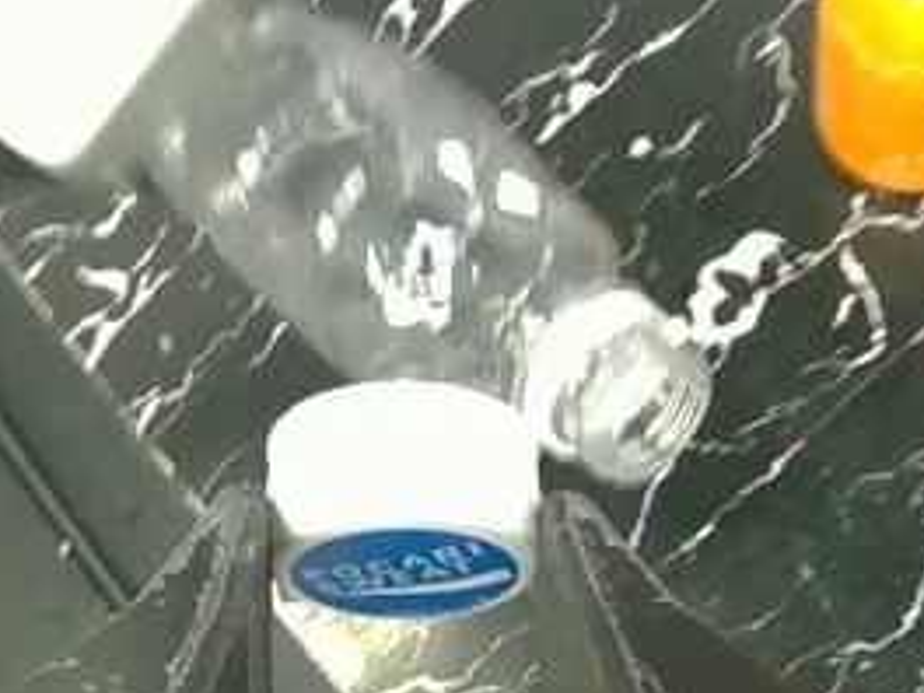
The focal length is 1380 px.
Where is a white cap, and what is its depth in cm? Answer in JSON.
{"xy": [400, 498], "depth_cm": 13.5}
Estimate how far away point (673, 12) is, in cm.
49.5
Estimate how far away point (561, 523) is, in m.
0.128
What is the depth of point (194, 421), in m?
0.480
